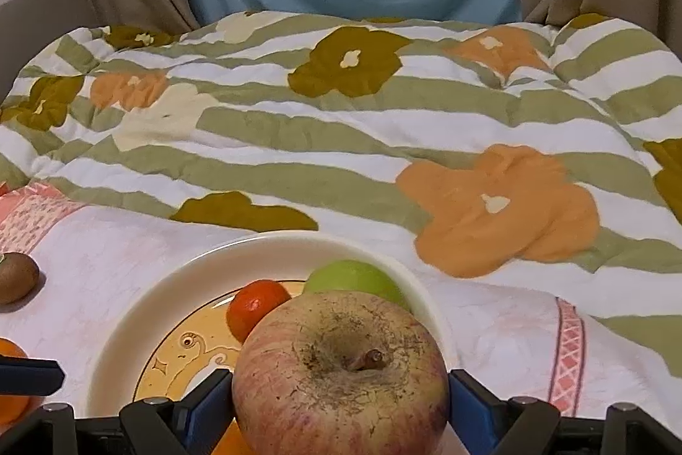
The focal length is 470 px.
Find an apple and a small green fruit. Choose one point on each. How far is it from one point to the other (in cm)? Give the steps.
Apple: pixel (341, 388), depth ≈ 11.3 cm
Small green fruit: pixel (348, 276), depth ≈ 22.3 cm
Offset across the image ≈ 2.7 cm
Depth offset = 22.3 - 11.3 = 11.0 cm
Straight-line distance = √(offset across the image² + depth offset²) = √(2.7² + 11.0²) = 11.3 cm
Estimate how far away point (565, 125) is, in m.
0.613
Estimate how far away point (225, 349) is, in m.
0.264
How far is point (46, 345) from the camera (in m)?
0.295
